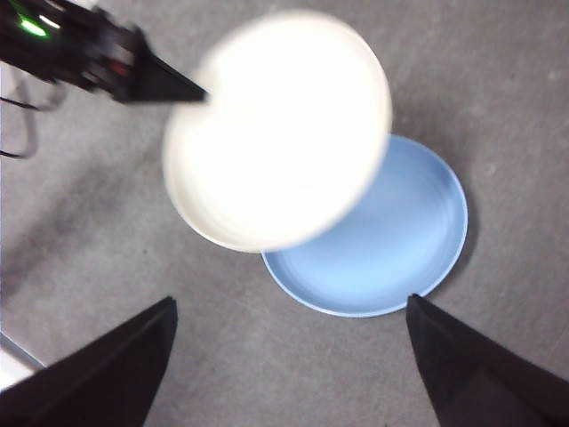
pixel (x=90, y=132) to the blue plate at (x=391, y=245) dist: 48 centimeters
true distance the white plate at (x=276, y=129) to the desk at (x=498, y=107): 26 centimeters
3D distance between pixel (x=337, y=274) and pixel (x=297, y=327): 6 centimeters
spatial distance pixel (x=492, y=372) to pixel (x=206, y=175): 31 centimeters
